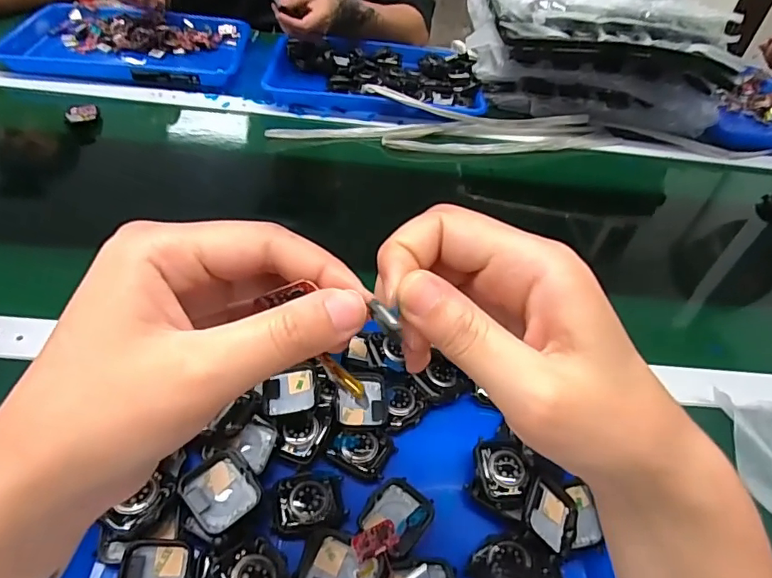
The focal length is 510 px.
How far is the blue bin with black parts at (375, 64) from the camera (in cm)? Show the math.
Endpoints: (261, 81), (487, 102)
Actual size: about 35.7 cm
Size in pixels = sqrt((487 - 261)^2 + (102 - 81)^2) = 227 px
Distance = focal length * actual size / size in pixels = 510 * 35.7 / 227 = 80.2 cm
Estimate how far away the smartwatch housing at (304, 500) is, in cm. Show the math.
Endpoints: (272, 506), (343, 506)
Actual size: about 4.4 cm
Size in pixels = 343 - 272 = 71 px
Distance = focal length * actual size / size in pixels = 510 * 4.4 / 71 = 31.6 cm
